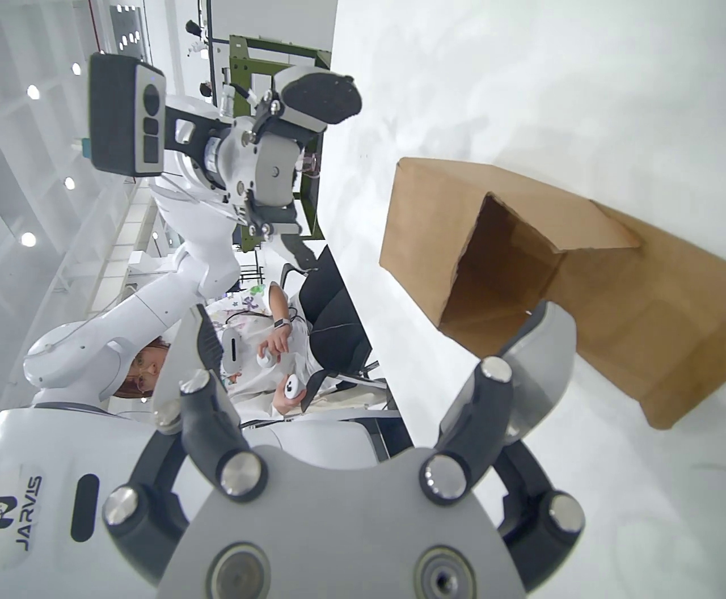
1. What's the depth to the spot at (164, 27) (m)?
4.285 meters.
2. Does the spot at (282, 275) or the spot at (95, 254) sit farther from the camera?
The spot at (95, 254).
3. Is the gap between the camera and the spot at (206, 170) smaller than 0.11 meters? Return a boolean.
False
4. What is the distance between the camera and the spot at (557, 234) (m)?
0.102 meters.
